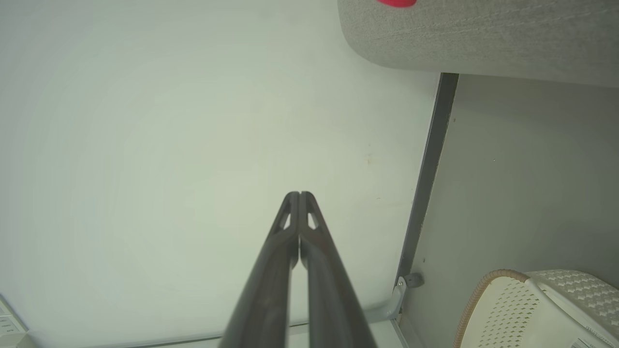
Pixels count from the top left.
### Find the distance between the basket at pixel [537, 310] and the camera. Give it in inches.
16.0 inches

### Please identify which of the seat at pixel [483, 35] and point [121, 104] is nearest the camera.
the seat at pixel [483, 35]

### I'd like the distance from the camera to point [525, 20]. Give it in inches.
4.7 inches

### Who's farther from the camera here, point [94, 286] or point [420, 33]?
point [94, 286]

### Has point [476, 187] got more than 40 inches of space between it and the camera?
nope

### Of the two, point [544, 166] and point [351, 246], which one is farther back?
point [351, 246]

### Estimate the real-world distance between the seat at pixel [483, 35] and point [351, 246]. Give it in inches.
26.8 inches

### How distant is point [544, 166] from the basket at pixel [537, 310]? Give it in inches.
10.3 inches

